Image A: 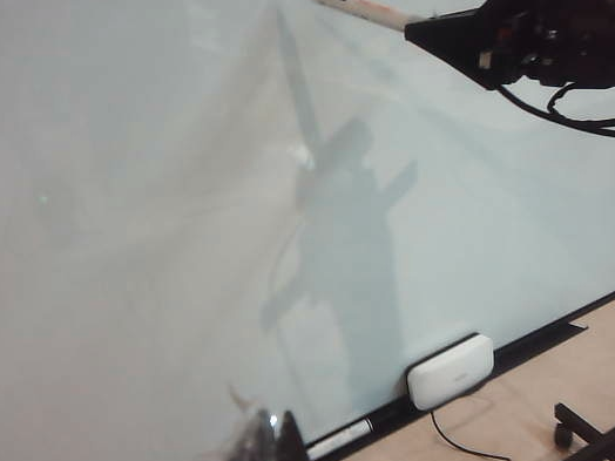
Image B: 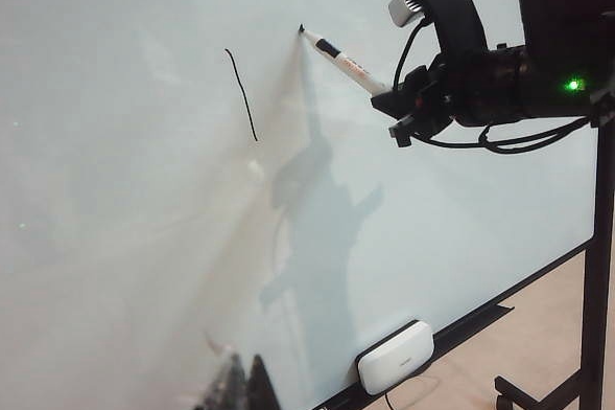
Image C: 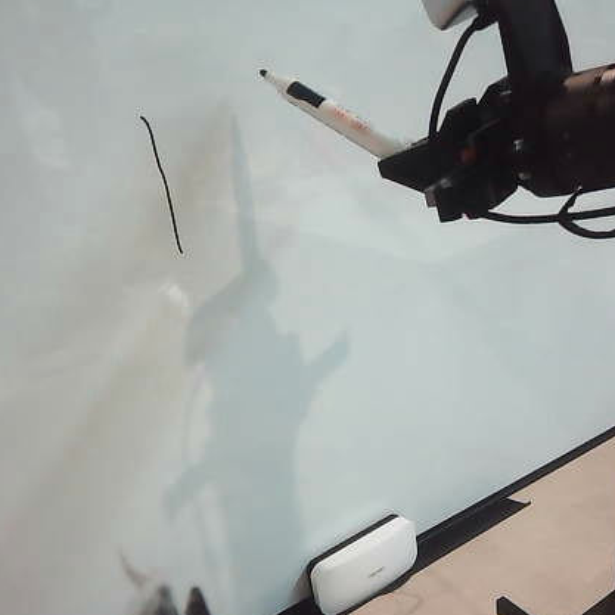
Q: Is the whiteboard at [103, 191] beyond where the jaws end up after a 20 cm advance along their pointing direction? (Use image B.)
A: Yep.
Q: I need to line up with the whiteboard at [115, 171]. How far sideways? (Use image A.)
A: 17.3 cm to the left.
